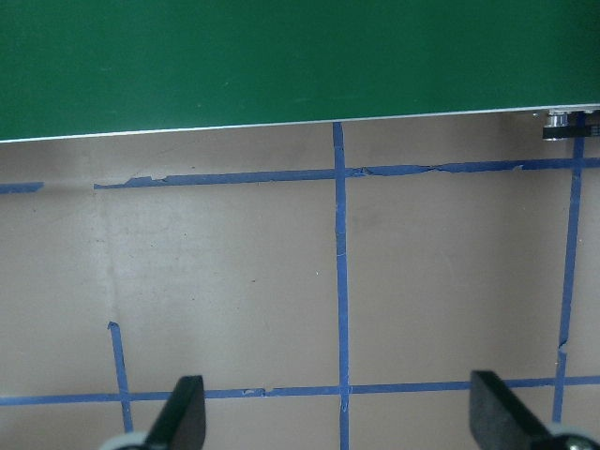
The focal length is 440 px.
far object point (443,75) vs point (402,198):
Point (402,198).
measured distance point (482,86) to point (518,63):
34 millimetres.
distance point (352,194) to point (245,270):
137 millimetres.
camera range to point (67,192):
443 millimetres.
